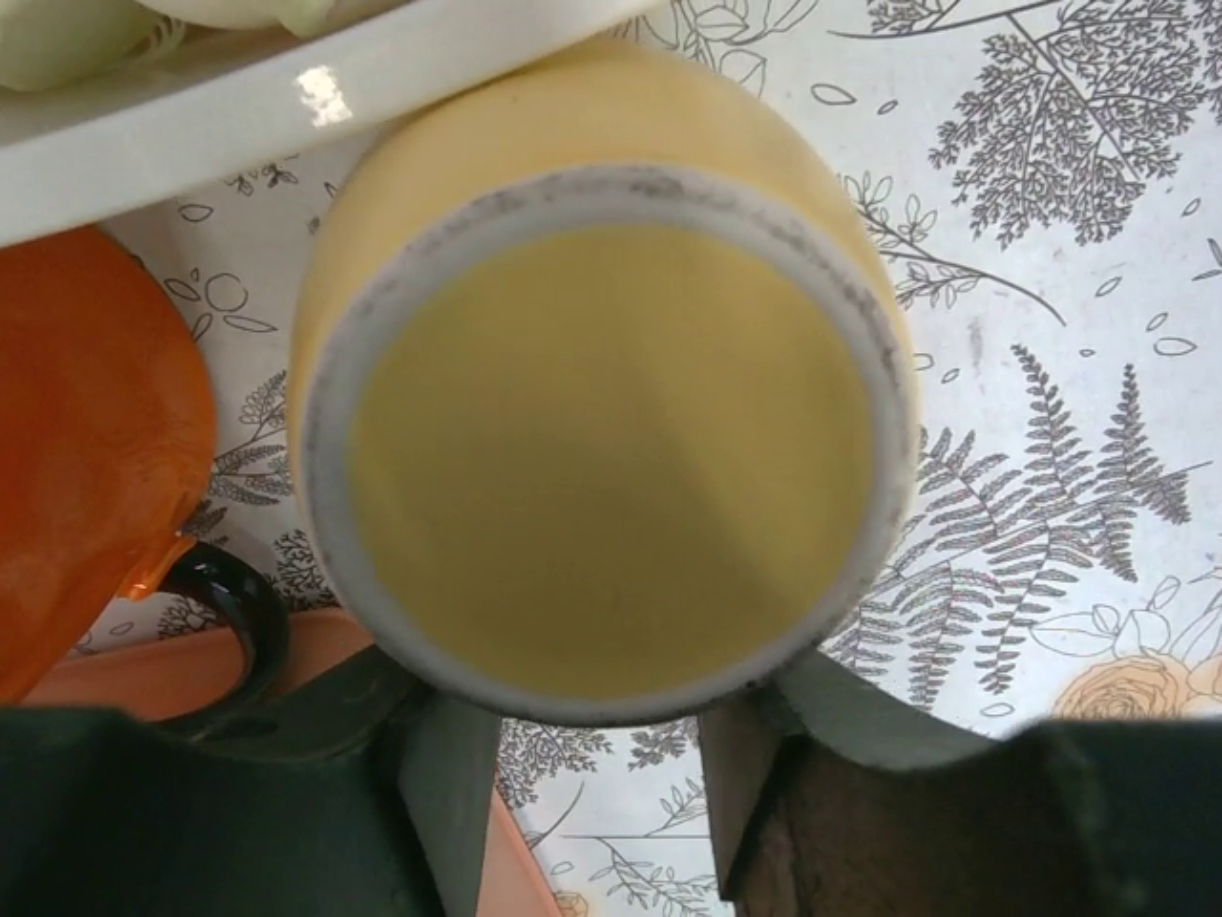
1. Relative to the pink tray at (x=151, y=679), is the yellow mug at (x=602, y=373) up or down in the image?
A: up
B: down
A
2. Pretend the robot grabs the pink tray at (x=151, y=679) and brings it to the yellow mug. Does the gripper carry it left or right in the frame?
A: left
B: right
B
3. Is the pink tray at (x=151, y=679) farther from the camera than the yellow mug? Select farther if so, closer if not.
A: farther
B: closer
A
4. Is the yellow mug too wide to grasp if the fingers open to 9 centimetres?
A: No
B: Yes
A
